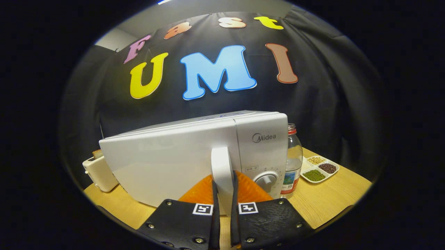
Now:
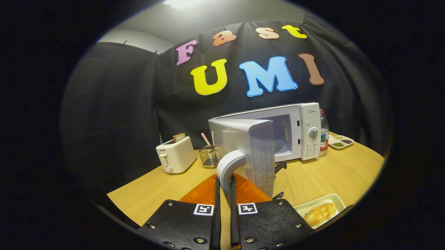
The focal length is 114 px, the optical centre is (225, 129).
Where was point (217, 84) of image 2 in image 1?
[151, 84]
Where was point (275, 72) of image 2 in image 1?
[225, 65]
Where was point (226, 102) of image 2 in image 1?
[160, 107]
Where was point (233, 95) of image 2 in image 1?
[168, 98]
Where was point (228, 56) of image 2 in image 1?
[173, 49]
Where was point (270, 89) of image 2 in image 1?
[215, 89]
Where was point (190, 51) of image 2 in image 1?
[140, 47]
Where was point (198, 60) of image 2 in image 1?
[143, 56]
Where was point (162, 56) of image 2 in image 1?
[117, 55]
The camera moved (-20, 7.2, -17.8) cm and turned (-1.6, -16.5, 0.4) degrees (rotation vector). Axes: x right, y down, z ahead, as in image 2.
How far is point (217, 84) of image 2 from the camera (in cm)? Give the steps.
In image 1: (151, 84)
Lens distortion: too large to triangulate
Depth ≈ 74.5 cm
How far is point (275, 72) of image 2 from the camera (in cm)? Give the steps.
In image 1: (225, 65)
Lens distortion: too large to triangulate
Depth ≈ 60.5 cm
